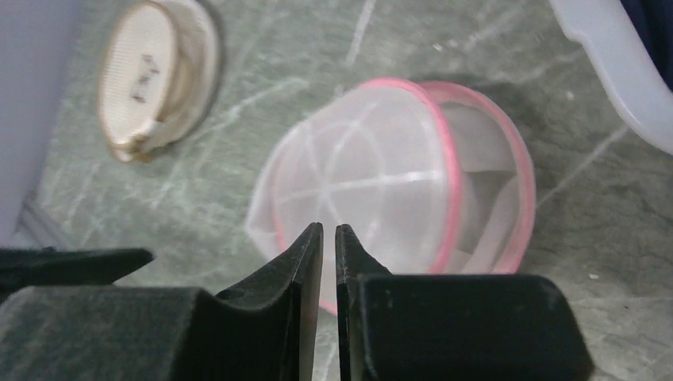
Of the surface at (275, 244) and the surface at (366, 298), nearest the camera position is the surface at (366, 298).
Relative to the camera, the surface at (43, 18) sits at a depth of 51.0 cm.
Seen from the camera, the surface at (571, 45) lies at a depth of 21.0 cm.
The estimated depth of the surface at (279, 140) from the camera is 31.7 cm.
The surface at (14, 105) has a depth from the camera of 51.8 cm.
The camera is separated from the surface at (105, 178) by 46.3 cm.
